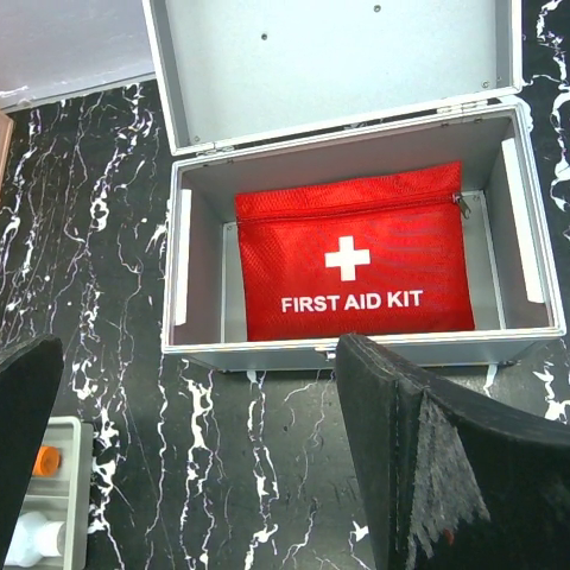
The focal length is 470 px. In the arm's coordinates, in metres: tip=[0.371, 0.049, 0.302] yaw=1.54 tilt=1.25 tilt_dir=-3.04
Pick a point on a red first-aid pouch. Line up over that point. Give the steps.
Red first-aid pouch: at (360, 255)
Going straight down, the gripper lands at: (326, 414)
Error right in the image ~ 0.044 m
Error up in the image ~ 0.119 m
Image right, in the arm's axes = (cos(yaw), sin(yaw)) = (cos(1.54), sin(1.54)) = (0.031, 1.000)
Image up, in the arm's axes = (-sin(yaw), cos(yaw)) = (-1.000, 0.031)
Move = error right * image right + error up * image up = 0.044 * (0.031, 1.000) + 0.119 * (-1.000, 0.031) = (-0.118, 0.048) m
New position = tip + move = (0.371, 0.049) + (-0.118, 0.048) = (0.253, 0.097) m
Distance to move = sqrt((-0.118)**2 + 0.048**2) = 0.127 m
Already lined up (within 0.02 m)? 0.127 >= 0.02, so no
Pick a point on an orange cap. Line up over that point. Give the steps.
Orange cap: at (49, 457)
Going straight down, the gripper lands at: (326, 414)
Error right in the image ~ -0.266 m
Error up in the image ~ -0.034 m
Image right, in the arm's axes = (cos(yaw), sin(yaw)) = (cos(1.54), sin(1.54)) = (0.031, 1.000)
Image up, in the arm's axes = (-sin(yaw), cos(yaw)) = (-1.000, 0.031)
Move = error right * image right + error up * image up = -0.266 * (0.031, 1.000) + (-0.034) * (-1.000, 0.031) = (0.026, -0.267) m
New position = tip + move = (0.371, 0.049) + (0.026, -0.267) = (0.397, -0.218) m
Distance to move = sqrt(0.026**2 + (-0.267)**2) = 0.268 m
Already lined up (within 0.02 m)? 0.268 >= 0.02, so no
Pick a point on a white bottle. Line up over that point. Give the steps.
White bottle: at (38, 537)
Going straight down, the gripper lands at: (326, 414)
Error right in the image ~ -0.260 m
Error up in the image ~ -0.103 m
Image right, in the arm's axes = (cos(yaw), sin(yaw)) = (cos(1.54), sin(1.54)) = (0.031, 1.000)
Image up, in the arm's axes = (-sin(yaw), cos(yaw)) = (-1.000, 0.031)
Move = error right * image right + error up * image up = -0.260 * (0.031, 1.000) + (-0.103) * (-1.000, 0.031) = (0.095, -0.263) m
New position = tip + move = (0.371, 0.049) + (0.095, -0.263) = (0.466, -0.214) m
Distance to move = sqrt(0.095**2 + (-0.263)**2) = 0.280 m
Already lined up (within 0.02 m)? 0.280 >= 0.02, so no
